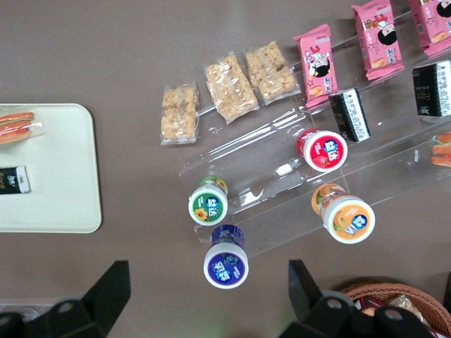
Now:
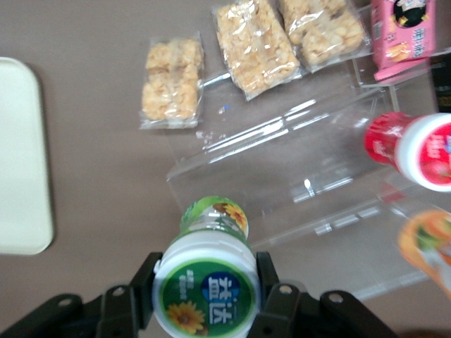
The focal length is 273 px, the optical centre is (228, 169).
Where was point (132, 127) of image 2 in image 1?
[154, 144]
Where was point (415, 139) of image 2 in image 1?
[308, 144]
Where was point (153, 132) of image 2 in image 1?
[169, 146]
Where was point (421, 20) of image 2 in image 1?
[328, 72]
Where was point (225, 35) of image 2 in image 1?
[212, 83]
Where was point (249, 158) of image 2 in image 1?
[232, 160]
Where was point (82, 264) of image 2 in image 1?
[121, 239]
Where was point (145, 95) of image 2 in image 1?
[163, 123]
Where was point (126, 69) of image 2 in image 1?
[149, 106]
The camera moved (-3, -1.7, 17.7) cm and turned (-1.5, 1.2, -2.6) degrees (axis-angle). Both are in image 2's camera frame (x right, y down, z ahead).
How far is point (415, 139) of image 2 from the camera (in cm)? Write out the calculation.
In image 1: (308, 144)
Lens distortion: small
Corrected for the turn = (308, 144) rotated by (1.5, -1.2, 2.6) degrees = (303, 140)
Parallax in x = 303 - 415 = -112 px
Pixels from centre = 303 - 228 = 75 px
Depth = (focal length * move right - pixels from centre * move ahead) / parallax = (273 * (-3) - 75 * 17.7) / (-112) = (-819 - 1327.5) / (-112) = -2146.5 / (-112) = 19.2 cm
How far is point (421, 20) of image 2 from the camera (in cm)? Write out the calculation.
In image 1: (328, 72)
Lens distortion: small
Corrected for the turn = (328, 72) rotated by (1.5, -1.2, 2.6) degrees = (327, 69)
Parallax in x = 327 - 421 = -94 px
Pixels from centre = 327 - 228 = 99 px
Depth = (focal length * move right - pixels from centre * move ahead) / parallax = (273 * (-3) - 99 * 17.7) / (-94) = (-819 - 1752.3) / (-94) = -2571.3 / (-94) = 27.4 cm
